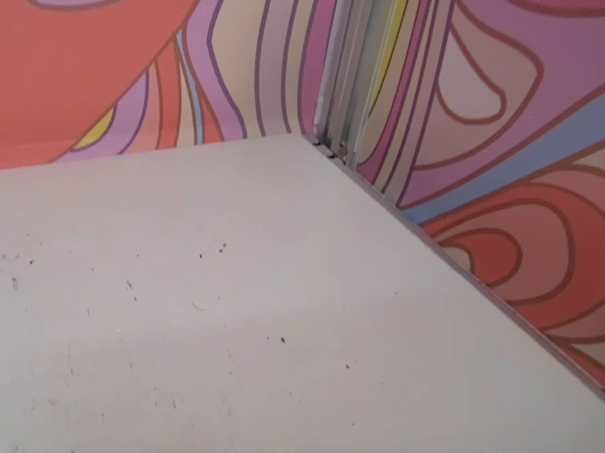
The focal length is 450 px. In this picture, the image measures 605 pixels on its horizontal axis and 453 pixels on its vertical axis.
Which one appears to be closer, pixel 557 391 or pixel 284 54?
pixel 557 391

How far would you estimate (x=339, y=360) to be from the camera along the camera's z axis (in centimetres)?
24.0

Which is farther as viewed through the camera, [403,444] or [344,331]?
[344,331]

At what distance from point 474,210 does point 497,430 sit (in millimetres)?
199

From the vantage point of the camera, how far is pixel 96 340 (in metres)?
0.217

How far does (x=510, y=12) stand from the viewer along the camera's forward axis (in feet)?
1.174

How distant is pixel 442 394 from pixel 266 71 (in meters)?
0.341

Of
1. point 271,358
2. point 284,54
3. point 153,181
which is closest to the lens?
point 271,358

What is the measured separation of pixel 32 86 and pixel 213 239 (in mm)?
232

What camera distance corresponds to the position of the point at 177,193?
0.355 m

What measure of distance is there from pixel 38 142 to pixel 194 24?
18.0 centimetres

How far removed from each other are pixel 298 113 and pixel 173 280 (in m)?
0.290

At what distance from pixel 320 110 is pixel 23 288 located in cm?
36.1

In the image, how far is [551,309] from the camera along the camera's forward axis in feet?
1.141

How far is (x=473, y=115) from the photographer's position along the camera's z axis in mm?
390

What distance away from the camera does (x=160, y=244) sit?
0.976 ft

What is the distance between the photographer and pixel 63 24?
368mm

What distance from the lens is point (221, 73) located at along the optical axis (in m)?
0.453

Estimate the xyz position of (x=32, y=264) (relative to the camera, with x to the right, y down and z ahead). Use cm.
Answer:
(-17.6, 2.1, 25.7)

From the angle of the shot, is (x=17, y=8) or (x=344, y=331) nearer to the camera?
(x=344, y=331)

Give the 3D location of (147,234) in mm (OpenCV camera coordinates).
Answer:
(-110, 4, 305)

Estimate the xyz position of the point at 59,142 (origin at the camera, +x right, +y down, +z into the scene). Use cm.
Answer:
(-23.6, -8.1, 40.2)

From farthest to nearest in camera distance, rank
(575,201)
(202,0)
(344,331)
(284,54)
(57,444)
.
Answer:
1. (284,54)
2. (202,0)
3. (575,201)
4. (344,331)
5. (57,444)
